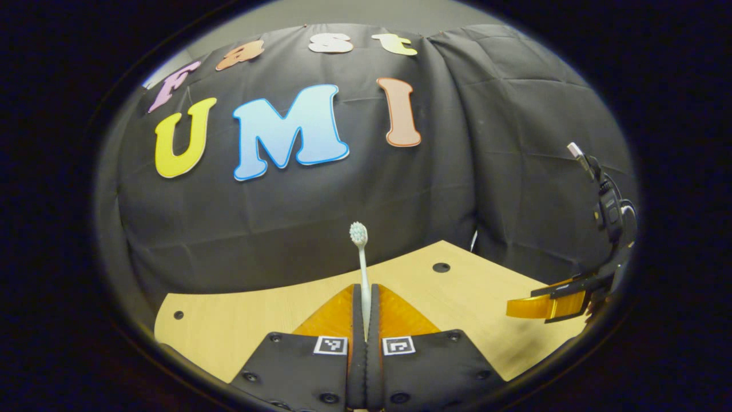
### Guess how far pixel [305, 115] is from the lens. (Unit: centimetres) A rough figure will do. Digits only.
51

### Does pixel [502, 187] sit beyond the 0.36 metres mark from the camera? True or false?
True.

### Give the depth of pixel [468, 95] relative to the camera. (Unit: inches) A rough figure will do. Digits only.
24

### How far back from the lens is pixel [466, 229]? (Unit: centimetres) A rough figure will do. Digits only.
82

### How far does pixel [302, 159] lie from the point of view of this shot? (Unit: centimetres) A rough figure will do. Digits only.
53

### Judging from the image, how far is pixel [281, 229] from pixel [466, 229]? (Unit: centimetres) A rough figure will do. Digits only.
83

